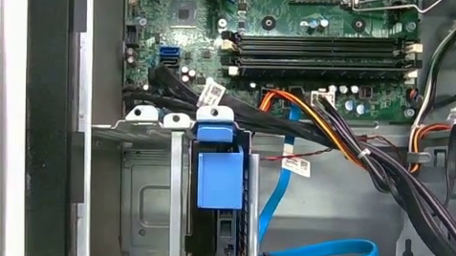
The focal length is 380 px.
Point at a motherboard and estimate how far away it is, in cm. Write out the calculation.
Location: (246, 10)
Edges: (126, 24), (417, 26)
Size in pixels = sqrt((417 - 126)^2 + (26 - 24)^2) = 291 px
True size ≈ 24.4 cm
Depth = focal length * true size / size in pixels = 380 * 24.4 / 291 = 31.9 cm
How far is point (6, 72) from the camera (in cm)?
34.4
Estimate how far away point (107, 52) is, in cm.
26.7
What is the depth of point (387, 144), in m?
0.322
